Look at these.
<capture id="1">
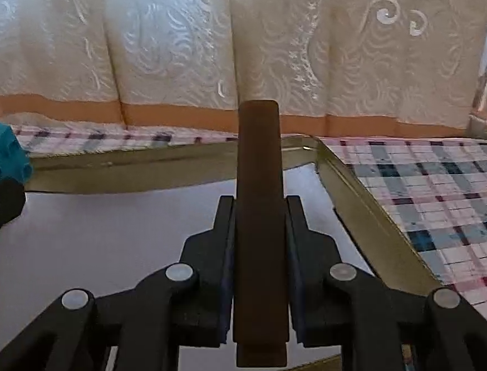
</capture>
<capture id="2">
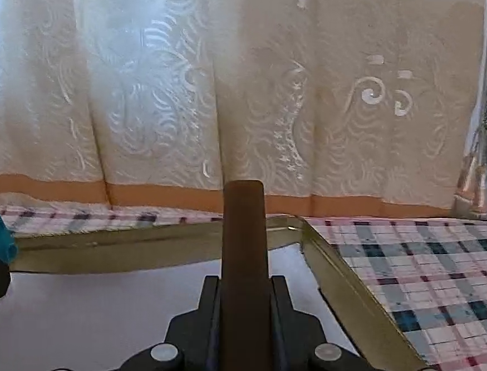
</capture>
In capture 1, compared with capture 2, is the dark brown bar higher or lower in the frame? Higher.
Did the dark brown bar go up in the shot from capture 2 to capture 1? Yes.
